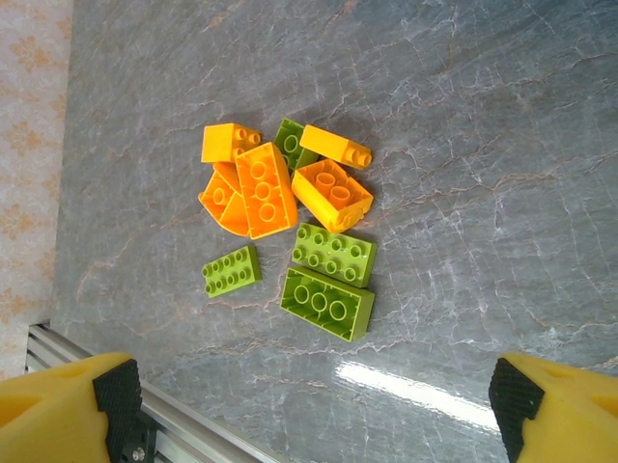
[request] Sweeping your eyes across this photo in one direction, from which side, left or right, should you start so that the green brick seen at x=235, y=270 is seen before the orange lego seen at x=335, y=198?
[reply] Left.
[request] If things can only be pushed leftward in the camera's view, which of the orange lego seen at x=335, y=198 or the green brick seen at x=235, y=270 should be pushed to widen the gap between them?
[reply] The green brick.
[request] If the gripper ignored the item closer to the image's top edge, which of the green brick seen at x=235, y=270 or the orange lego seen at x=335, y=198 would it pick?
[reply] The green brick.
